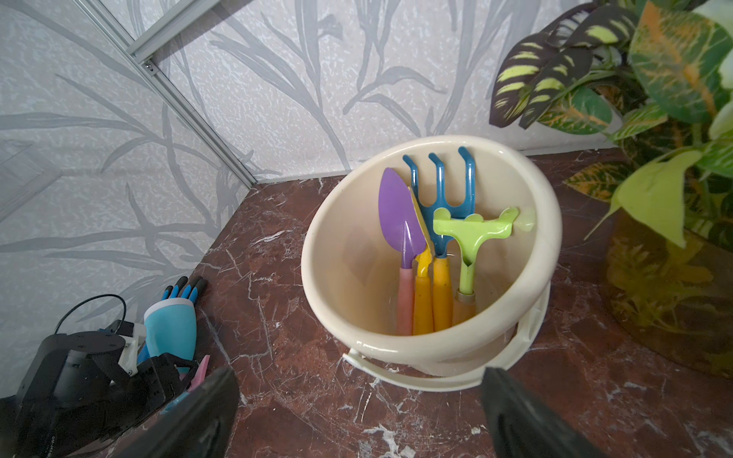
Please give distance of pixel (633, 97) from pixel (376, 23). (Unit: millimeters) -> It comes to 361 millimeters.
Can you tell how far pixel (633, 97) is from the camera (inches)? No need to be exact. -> Around 7 inches.
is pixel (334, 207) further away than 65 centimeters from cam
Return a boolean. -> false
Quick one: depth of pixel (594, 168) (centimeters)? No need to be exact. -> The camera is 19 centimeters from pixel (594, 168).
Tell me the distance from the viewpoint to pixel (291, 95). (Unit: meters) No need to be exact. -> Somewhere near 0.57 meters.
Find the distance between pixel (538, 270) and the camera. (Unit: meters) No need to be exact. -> Its depth is about 0.16 meters.
